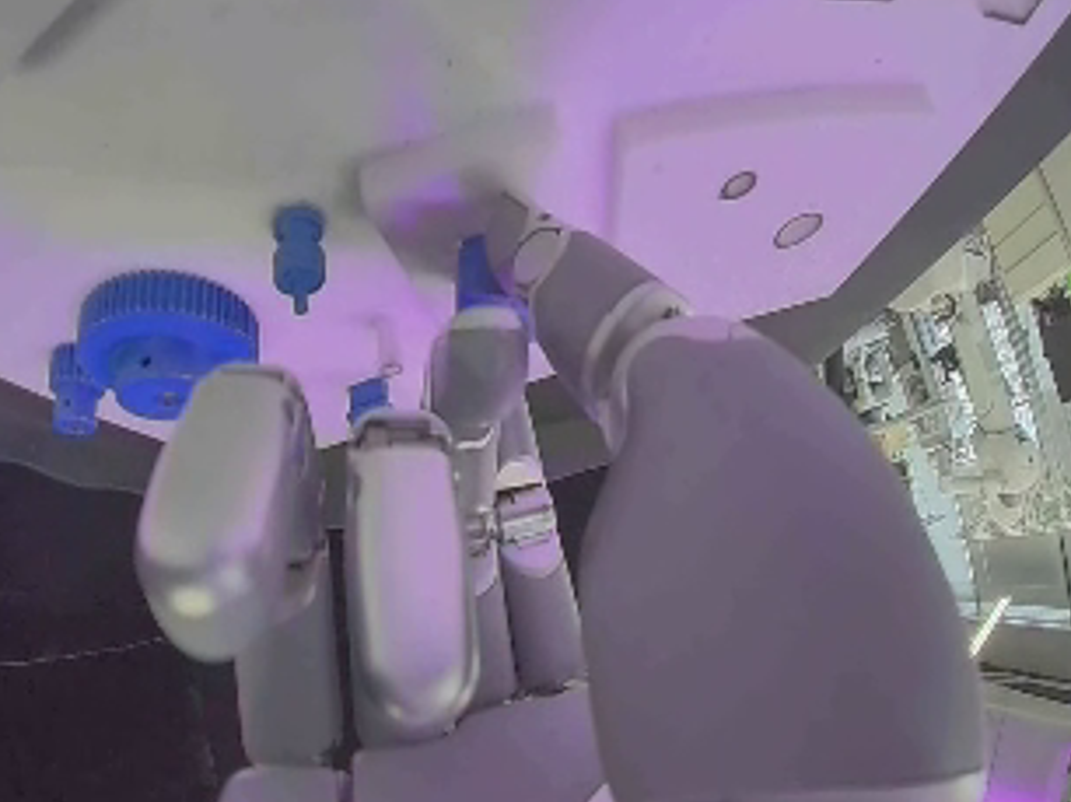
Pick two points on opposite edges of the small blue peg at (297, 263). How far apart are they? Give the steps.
Physical span ≈ 2.3 cm
Edge pixels: (297, 204), (297, 313)
Apparent span = 313 - 204 = 109 px
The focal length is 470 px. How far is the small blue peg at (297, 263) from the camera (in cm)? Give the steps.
Distance from the camera = focal length * physical span / apparent span = 470 * 2.3 / 109 = 9.9 cm
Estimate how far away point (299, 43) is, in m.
0.068
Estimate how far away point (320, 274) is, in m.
0.106
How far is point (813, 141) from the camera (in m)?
0.131
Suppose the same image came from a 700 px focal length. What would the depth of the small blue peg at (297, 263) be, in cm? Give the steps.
Distance from the camera = focal length * physical span / apparent span = 700 * 2.3 / 109 = 14.8 cm
